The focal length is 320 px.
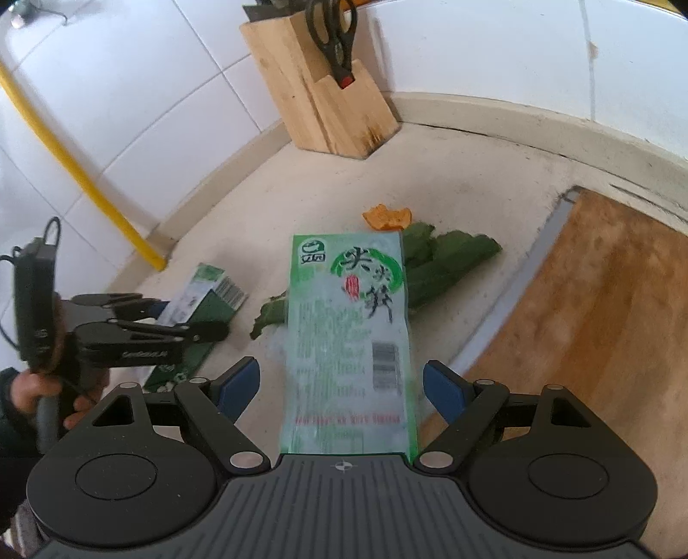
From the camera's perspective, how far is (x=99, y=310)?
0.726 feet

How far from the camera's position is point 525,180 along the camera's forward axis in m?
0.247

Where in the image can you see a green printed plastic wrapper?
(348, 327)

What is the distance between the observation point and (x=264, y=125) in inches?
18.41

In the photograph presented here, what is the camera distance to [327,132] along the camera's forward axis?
366 mm

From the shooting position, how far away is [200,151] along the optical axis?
424 millimetres

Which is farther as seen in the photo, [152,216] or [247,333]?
[152,216]

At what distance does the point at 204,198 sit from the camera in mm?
452

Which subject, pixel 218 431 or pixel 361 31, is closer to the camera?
pixel 218 431

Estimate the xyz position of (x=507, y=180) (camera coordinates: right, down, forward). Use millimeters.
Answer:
(150, -102, 256)

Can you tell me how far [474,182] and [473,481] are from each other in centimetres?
28.0

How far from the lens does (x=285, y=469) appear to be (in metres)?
0.053

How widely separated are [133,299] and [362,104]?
0.329 metres

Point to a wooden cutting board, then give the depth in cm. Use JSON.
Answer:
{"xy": [580, 310], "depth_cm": 14.9}

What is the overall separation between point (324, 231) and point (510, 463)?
0.935ft

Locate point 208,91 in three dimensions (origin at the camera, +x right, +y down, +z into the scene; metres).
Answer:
(-0.203, -0.299, 0.383)

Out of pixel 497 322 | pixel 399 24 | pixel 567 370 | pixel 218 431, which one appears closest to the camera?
pixel 218 431

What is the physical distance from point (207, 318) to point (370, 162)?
0.249m

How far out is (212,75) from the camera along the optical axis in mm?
374
